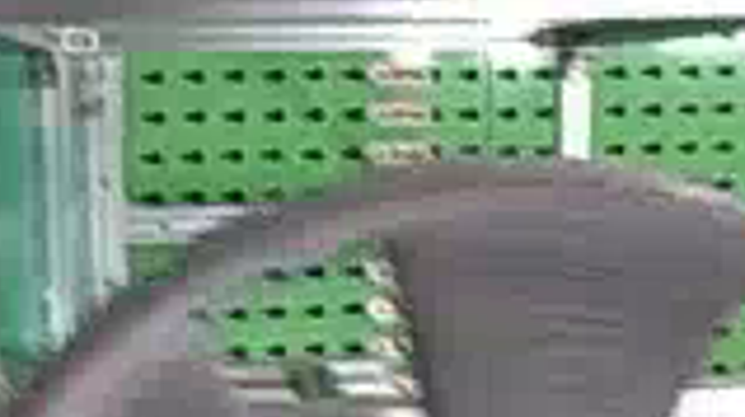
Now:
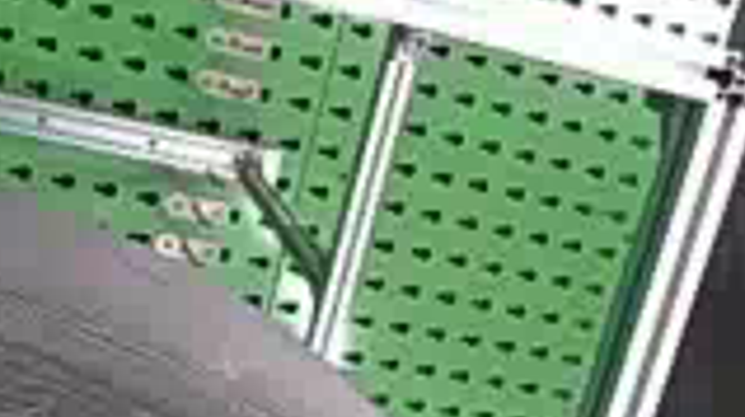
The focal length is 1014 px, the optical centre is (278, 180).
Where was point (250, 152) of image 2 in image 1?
hidden
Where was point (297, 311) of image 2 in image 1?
hidden
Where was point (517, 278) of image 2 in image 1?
hidden
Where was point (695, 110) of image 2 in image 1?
out of view
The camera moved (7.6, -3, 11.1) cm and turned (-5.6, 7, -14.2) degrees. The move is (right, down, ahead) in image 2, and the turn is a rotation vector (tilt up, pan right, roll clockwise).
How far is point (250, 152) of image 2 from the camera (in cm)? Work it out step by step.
In image 1: hidden, so can't triangulate
Estimated depth ≈ 116.8 cm
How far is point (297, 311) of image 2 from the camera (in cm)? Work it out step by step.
In image 1: hidden, so can't triangulate
Estimated depth ≈ 125.6 cm
